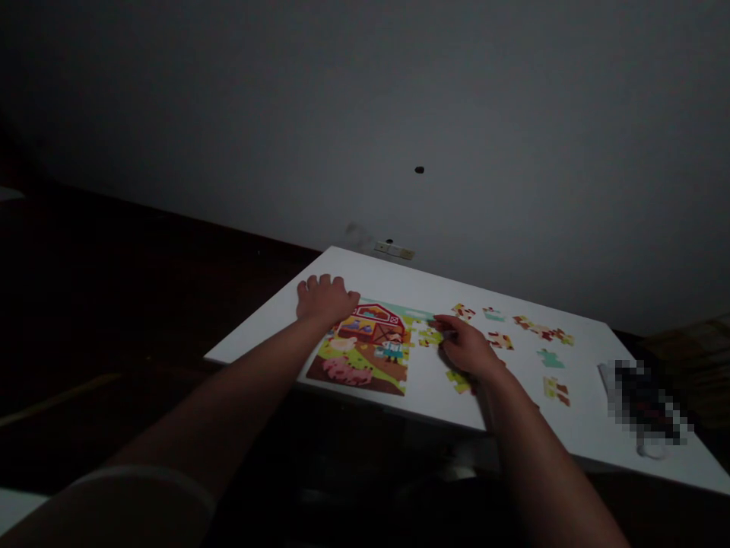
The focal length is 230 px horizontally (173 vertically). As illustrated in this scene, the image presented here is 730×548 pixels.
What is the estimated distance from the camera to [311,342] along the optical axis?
38.2cm

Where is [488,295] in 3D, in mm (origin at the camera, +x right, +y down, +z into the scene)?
(369, 85, 657)

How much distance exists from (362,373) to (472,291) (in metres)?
0.442

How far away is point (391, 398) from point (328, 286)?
279mm

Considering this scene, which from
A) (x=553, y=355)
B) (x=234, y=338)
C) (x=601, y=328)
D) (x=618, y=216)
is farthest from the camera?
(x=618, y=216)

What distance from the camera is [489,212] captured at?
123.0 centimetres

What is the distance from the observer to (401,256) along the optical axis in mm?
1468

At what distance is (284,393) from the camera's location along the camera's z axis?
30.4 centimetres

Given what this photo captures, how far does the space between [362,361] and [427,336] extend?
0.491 feet

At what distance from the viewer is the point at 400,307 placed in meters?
0.529

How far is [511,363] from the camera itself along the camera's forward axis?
0.450m

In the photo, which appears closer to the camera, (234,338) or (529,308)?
(234,338)

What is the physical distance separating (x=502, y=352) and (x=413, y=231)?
3.340ft

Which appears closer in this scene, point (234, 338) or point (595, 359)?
point (234, 338)

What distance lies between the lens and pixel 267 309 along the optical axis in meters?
0.468

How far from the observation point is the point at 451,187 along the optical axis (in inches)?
45.52

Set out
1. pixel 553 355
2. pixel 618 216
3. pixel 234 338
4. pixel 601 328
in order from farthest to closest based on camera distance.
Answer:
pixel 618 216 > pixel 601 328 > pixel 553 355 > pixel 234 338

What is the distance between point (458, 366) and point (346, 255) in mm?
448

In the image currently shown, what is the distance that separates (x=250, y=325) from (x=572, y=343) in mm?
733

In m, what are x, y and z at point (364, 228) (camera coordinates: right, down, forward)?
(0.002, -0.338, 1.336)

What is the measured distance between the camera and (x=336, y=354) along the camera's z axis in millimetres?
419

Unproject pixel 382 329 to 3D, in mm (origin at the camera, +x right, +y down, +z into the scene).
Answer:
(36, 147, 471)

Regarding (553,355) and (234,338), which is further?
(553,355)
